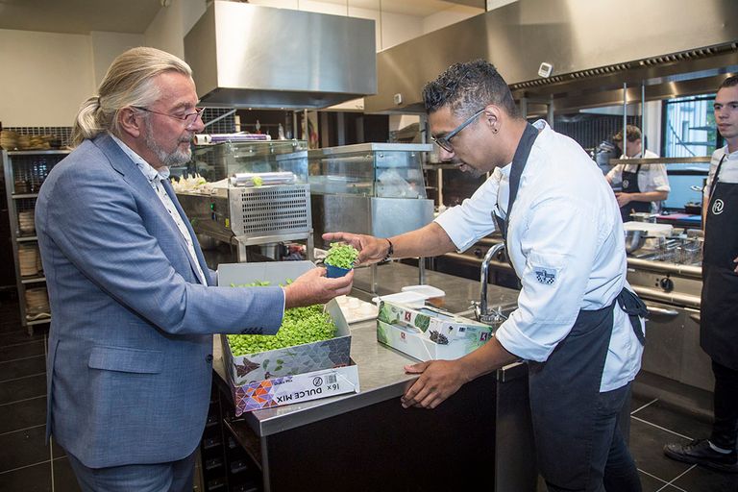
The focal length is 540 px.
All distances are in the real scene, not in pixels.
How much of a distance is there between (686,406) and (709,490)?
0.86 m

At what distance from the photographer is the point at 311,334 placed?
1.54 meters

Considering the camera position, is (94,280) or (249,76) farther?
(249,76)

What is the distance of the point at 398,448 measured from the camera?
1.93 meters

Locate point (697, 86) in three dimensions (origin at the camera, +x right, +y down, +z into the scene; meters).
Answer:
(2.34, -1.14, 3.83)

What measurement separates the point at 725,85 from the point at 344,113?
5.26 meters

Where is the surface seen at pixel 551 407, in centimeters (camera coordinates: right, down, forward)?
(54, 48, 158)

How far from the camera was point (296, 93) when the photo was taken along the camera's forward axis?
3576 mm

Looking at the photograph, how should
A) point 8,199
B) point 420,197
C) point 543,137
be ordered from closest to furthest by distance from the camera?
point 543,137 < point 420,197 < point 8,199

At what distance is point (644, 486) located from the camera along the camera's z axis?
266cm

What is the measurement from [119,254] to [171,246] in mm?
163

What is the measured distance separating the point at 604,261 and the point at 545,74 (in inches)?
105

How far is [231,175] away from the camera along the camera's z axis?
319cm

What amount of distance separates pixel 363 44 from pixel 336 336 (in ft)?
8.29

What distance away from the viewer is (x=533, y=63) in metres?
3.88

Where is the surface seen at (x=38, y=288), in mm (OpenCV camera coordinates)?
(-3721, 482, 6047)

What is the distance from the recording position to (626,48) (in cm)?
329

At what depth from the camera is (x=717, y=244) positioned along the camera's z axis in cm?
271

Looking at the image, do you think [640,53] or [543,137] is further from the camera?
[640,53]

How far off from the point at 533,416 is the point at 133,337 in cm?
117

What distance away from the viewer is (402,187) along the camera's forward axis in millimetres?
2754

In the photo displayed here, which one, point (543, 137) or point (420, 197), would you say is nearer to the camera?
point (543, 137)

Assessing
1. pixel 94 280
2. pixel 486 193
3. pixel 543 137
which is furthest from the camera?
pixel 486 193
